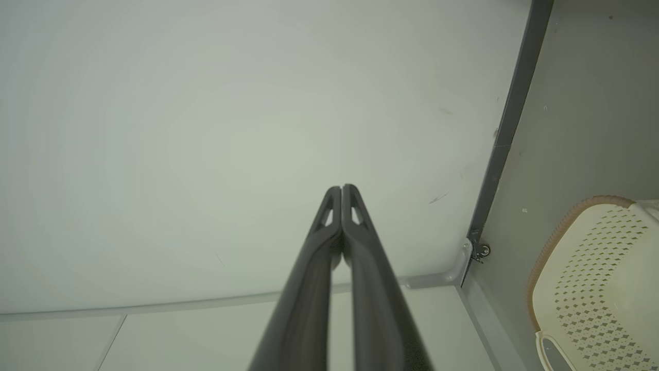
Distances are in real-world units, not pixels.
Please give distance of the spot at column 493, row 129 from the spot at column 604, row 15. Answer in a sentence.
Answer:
The spot at column 604, row 15 lies at a distance from the spot at column 493, row 129 of about 10.4 inches.
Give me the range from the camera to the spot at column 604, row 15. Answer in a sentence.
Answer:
The distance from the camera to the spot at column 604, row 15 comes out to 14.1 inches.
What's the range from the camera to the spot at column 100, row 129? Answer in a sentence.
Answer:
The spot at column 100, row 129 has a depth from the camera of 20.6 inches.
